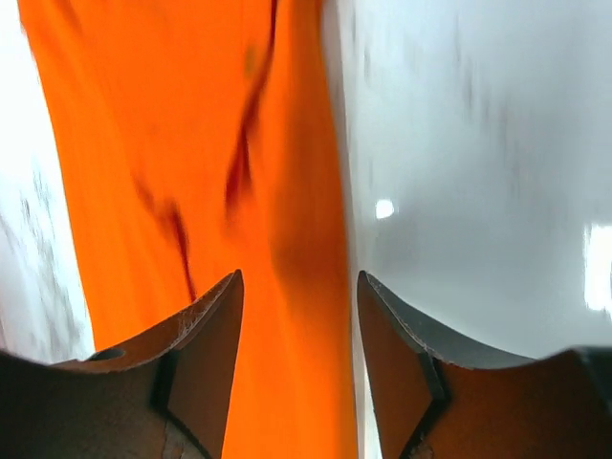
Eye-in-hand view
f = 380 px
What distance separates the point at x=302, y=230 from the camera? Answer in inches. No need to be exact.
In camera coordinates, the point at x=302, y=230 has a depth of 6 in.
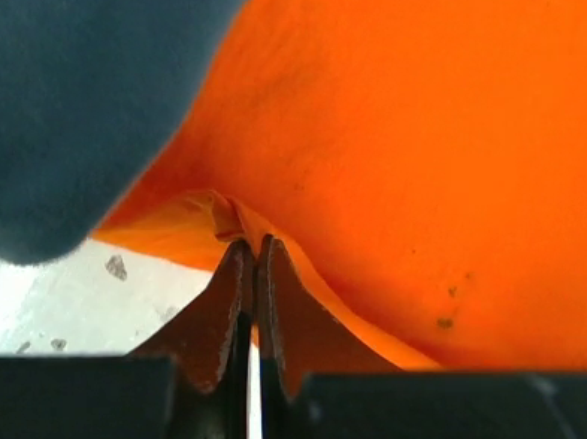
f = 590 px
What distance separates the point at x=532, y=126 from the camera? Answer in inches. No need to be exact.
In camera coordinates, the point at x=532, y=126 has a depth of 12 in.
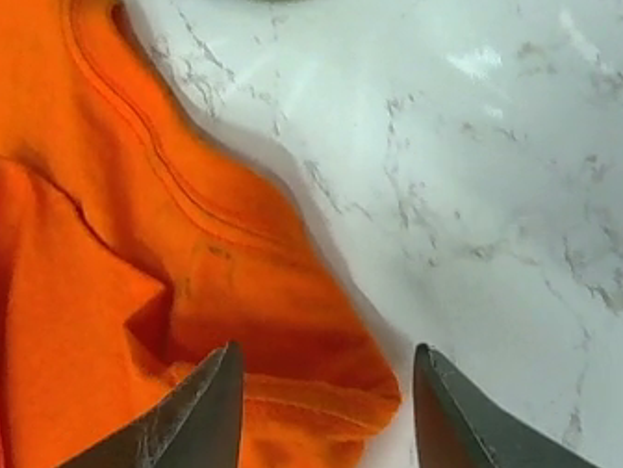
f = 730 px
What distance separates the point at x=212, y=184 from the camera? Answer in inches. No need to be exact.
In camera coordinates, the point at x=212, y=184 has a depth of 9 in.
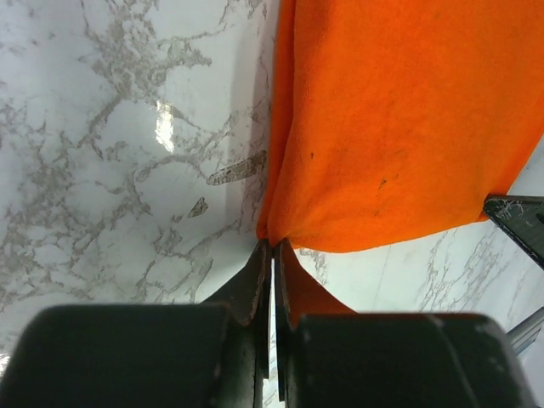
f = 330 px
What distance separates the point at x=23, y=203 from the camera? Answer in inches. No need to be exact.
In camera coordinates, the point at x=23, y=203 has a depth of 4 in.
